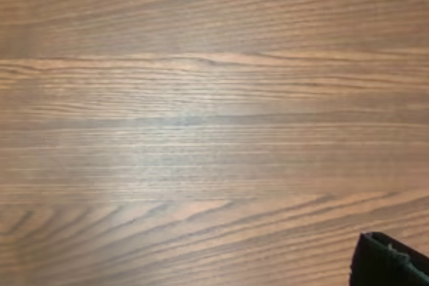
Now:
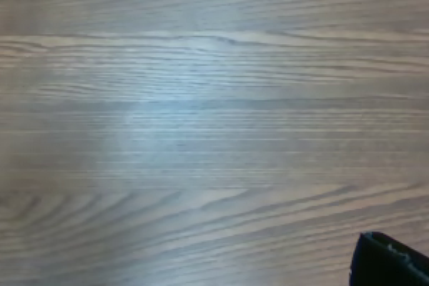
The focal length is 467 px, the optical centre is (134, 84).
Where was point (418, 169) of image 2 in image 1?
[391, 178]
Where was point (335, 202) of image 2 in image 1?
[315, 211]
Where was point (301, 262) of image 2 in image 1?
[285, 270]
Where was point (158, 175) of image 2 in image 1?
[145, 188]
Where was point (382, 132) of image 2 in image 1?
[355, 144]
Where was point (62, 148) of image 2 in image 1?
[53, 163]
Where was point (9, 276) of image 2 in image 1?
out of view
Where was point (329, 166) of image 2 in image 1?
[308, 177]
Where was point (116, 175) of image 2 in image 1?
[105, 188]
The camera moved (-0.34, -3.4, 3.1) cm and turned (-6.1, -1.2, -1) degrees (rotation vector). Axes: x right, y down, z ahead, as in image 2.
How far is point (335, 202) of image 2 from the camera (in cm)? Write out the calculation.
Same point in image 1: (315, 211)
Lens distortion: small
With the camera's turn undone = (315, 211) rotated by (6.1, 1.2, 1) degrees = (320, 163)
Shift in y = 163 - 202 = -39 px
Pixels from centre = 163 - 84 = 79 px
Depth = (focal length · move down - pixels from centre · move ahead) / shift = (467 · (-3.4) - 79 · 3.1) / (-39) = (-1587.8 - 244.9) / (-39) = -1832.7 / (-39) = 47.0 cm
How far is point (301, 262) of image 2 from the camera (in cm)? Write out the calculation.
Same point in image 1: (285, 270)
Lens distortion: small
With the camera's turn undone = (285, 270) rotated by (6.1, 1.2, 1) degrees = (287, 218)
Shift in y = 218 - 262 = -44 px
Pixels from centre = 218 - 84 = 134 px
Depth = (focal length · move down - pixels from centre · move ahead) / shift = (467 · (-3.4) - 134 · 3.1) / (-44) = (-1587.8 - 415.4) / (-44) = -2003.2 / (-44) = 45.5 cm
